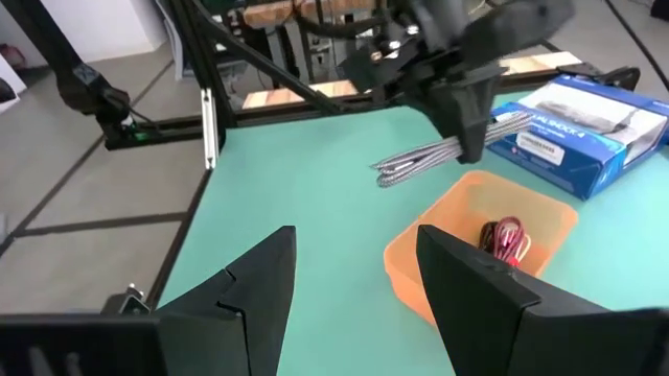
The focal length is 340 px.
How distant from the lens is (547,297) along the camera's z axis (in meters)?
0.06

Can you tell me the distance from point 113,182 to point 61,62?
2.00 meters

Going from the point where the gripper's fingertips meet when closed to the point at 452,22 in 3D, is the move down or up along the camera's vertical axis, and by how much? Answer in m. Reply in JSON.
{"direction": "up", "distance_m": 0.132}

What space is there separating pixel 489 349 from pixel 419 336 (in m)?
0.31

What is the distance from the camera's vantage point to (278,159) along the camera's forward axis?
24.56 inches

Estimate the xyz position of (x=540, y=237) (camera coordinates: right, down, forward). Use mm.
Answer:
(243, 61, 394)

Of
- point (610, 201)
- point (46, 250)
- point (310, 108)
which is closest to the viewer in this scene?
point (610, 201)

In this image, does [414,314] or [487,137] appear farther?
[414,314]

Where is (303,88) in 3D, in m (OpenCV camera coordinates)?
(-0.060, -0.195, 0.680)

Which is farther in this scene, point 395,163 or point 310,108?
point 310,108

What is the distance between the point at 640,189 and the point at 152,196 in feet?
7.54

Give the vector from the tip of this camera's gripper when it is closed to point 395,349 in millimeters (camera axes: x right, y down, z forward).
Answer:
(52, 147, 230)

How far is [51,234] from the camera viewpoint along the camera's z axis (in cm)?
202.5

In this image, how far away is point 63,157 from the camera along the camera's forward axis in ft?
8.95

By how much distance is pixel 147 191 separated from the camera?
2.18m

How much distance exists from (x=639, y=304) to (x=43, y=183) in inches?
128.28

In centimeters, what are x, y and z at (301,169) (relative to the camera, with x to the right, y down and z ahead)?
(-5.5, -2.7, 58.8)

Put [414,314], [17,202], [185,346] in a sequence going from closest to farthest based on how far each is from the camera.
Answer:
1. [185,346]
2. [414,314]
3. [17,202]

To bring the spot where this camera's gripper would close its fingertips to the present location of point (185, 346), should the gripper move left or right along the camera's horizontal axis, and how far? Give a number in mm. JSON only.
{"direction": "left", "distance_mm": 27}

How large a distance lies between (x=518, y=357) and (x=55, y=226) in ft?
8.78

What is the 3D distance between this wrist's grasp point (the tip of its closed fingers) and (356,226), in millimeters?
366

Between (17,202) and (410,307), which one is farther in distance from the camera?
(17,202)

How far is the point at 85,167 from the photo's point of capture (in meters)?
2.54

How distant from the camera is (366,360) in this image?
33.5 cm

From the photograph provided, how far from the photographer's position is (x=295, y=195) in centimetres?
54.2

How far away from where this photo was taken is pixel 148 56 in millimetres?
4219

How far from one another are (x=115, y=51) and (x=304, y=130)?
449.0 cm
